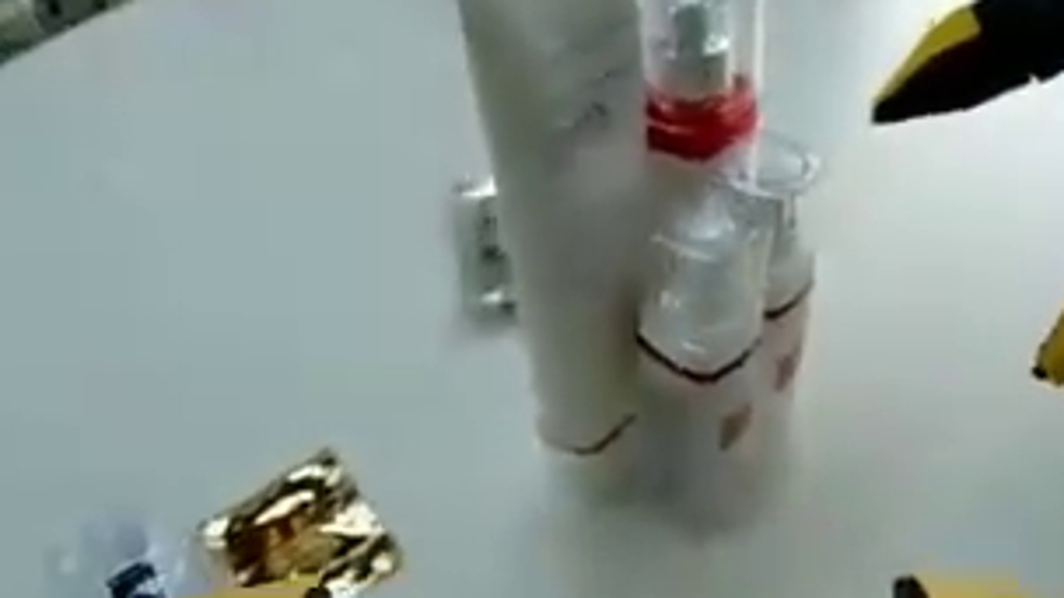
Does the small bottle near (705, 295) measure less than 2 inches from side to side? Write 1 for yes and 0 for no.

1

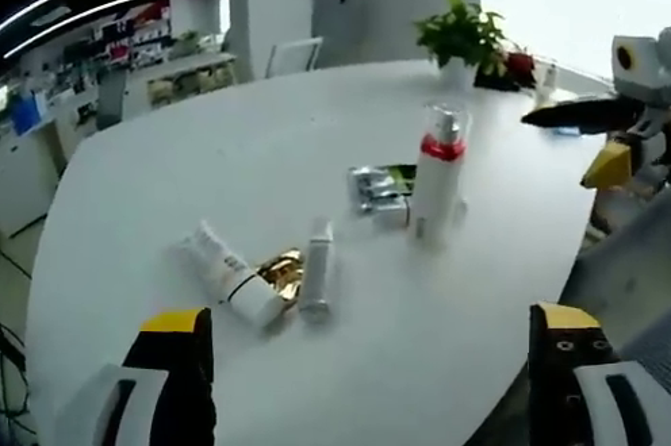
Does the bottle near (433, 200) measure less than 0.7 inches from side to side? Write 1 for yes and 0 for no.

0

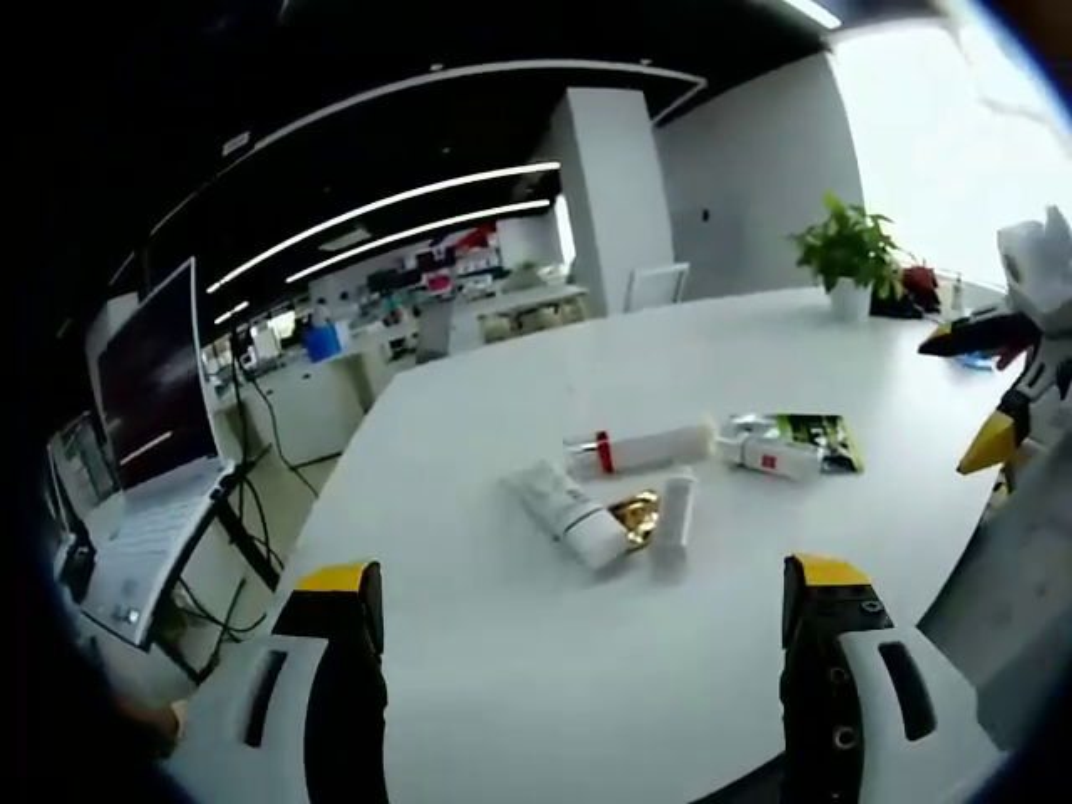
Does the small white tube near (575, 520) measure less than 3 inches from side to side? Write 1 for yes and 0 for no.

1

